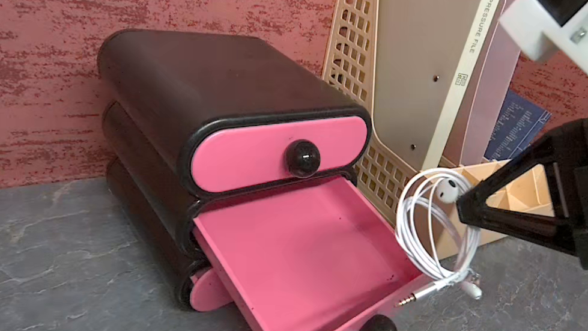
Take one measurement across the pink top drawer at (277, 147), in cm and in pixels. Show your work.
True span ≈ 4.8 cm
Endpoints: (273, 124), (284, 179)
Span in the image = sqrt((284 - 273)^2 + (179 - 124)^2) = 56 px
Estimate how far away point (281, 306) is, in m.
0.340
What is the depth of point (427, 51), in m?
0.495
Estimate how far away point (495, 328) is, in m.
0.467
